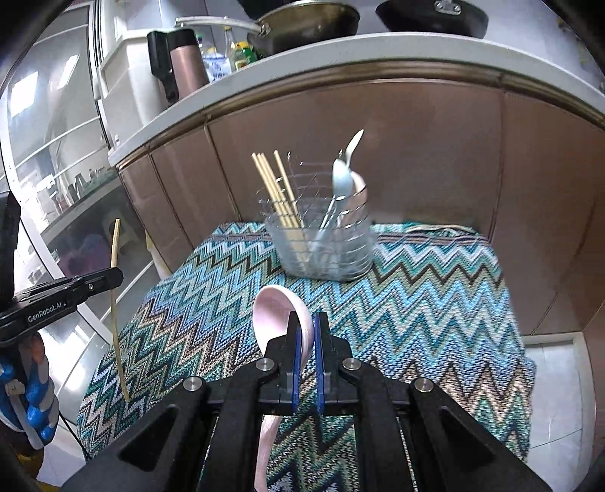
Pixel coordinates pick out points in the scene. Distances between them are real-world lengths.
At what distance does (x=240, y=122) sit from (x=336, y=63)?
0.713 feet

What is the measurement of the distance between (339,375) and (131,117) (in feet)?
2.589

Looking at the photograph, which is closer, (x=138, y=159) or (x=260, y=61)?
(x=260, y=61)

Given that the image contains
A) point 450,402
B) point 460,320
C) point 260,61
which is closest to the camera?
point 450,402

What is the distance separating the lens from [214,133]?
420mm

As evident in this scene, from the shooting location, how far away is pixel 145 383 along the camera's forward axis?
0.774 ft

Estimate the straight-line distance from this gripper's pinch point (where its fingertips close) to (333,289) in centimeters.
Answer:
19.5

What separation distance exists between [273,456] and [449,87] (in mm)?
513

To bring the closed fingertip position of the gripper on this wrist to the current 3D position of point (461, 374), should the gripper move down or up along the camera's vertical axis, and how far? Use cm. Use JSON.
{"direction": "down", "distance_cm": 8.2}

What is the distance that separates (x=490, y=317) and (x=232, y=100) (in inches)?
21.55

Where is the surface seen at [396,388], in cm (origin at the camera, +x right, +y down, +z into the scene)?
(2.9, 4.3, 6.5)

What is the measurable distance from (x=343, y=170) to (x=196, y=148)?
16.01 inches

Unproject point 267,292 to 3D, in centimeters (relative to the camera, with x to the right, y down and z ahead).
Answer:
(-2.3, 2.0, 13.1)

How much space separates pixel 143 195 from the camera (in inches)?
25.34

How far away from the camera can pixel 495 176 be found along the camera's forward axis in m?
0.289

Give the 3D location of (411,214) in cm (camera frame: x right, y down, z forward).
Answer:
(19.5, -8.2, 40.4)

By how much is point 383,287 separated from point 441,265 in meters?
0.099

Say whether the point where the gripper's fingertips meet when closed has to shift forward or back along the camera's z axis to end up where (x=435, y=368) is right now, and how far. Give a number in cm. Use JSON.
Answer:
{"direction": "forward", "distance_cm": 6.6}

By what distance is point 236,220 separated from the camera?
0.565 metres

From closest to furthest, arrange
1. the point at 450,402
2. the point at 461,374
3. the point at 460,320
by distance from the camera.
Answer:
1. the point at 450,402
2. the point at 461,374
3. the point at 460,320

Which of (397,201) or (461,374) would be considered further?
(397,201)

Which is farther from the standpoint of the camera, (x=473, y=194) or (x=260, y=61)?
(x=473, y=194)

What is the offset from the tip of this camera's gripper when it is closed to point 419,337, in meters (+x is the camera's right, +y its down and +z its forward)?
(0.124, 0.053, 0.101)

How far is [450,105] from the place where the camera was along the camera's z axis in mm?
250

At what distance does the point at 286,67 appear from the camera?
0.287 metres

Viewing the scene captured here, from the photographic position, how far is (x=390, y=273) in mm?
320

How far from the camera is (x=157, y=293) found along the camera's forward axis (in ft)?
1.229
